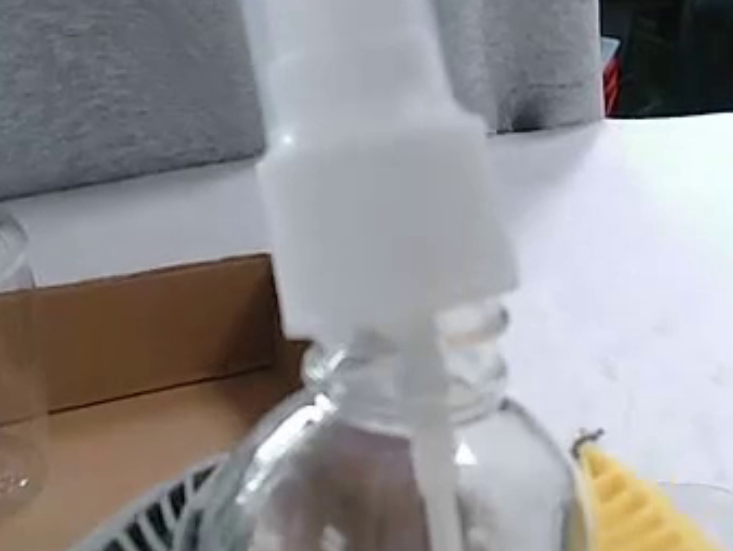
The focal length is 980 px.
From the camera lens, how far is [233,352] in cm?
44.1

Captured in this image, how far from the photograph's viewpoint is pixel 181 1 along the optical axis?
1.742 ft

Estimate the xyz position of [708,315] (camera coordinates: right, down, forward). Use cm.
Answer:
(17.0, 2.0, 48.9)

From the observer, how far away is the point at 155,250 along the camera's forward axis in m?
0.525

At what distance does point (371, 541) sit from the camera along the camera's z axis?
3.97 inches

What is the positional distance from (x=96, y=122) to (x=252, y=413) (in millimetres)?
223

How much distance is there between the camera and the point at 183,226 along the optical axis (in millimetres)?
547

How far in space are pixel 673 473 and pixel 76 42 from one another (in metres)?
0.367

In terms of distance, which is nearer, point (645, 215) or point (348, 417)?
point (348, 417)

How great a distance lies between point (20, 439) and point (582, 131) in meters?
0.447

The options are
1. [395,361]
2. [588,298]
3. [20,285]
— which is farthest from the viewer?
[588,298]

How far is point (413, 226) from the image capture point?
91 millimetres

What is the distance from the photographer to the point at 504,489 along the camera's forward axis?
0.105m

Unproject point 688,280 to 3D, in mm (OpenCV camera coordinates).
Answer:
(169, 3, 516)

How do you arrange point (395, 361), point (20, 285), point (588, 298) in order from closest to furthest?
point (395, 361) < point (20, 285) < point (588, 298)

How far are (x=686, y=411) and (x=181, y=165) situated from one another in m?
0.331

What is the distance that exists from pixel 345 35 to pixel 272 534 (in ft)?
0.173

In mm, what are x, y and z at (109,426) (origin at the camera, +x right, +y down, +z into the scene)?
(-107, 63, 407)

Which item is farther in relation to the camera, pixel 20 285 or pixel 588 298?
pixel 588 298

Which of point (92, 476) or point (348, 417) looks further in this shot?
point (92, 476)

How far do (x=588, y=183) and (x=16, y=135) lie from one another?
340mm

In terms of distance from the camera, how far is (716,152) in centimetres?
65.2

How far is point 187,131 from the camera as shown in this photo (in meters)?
0.584
